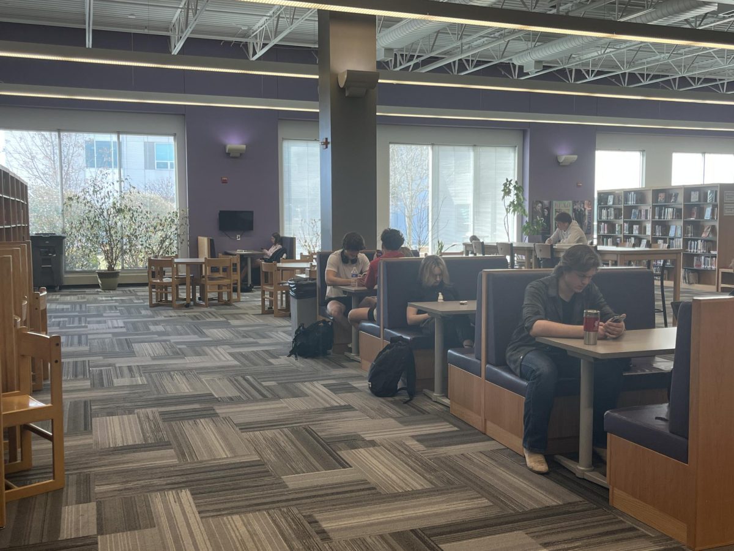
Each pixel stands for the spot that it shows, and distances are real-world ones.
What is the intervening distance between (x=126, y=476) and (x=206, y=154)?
11437mm

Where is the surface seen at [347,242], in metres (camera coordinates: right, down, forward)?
(-0.18, -0.32, 6.67)

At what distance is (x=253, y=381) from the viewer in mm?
5848

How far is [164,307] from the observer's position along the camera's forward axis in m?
10.9

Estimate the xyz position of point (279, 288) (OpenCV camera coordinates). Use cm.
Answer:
(-124, 18, 983)

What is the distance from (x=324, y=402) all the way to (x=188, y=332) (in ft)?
12.5

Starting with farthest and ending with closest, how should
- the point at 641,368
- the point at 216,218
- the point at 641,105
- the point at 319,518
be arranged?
the point at 641,105 → the point at 216,218 → the point at 641,368 → the point at 319,518

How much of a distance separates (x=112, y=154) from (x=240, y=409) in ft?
34.9

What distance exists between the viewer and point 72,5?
11.6m

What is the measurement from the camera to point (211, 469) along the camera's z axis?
12.3 ft

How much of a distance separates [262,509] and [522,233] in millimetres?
14825

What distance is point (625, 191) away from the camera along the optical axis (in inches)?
632

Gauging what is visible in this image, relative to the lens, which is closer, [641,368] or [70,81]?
[641,368]

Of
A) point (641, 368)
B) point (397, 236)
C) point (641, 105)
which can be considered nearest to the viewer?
point (641, 368)

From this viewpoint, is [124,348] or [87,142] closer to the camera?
[124,348]

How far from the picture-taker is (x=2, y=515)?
304cm

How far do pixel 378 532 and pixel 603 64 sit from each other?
599 inches

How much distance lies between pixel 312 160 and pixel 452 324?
35.6 ft

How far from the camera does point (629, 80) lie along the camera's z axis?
17.3 meters

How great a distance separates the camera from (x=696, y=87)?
57.2 feet

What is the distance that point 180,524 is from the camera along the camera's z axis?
10.1ft

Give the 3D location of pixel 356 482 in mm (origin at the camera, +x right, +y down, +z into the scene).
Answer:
(-55, 1061, 3564)

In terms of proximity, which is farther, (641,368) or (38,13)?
(38,13)
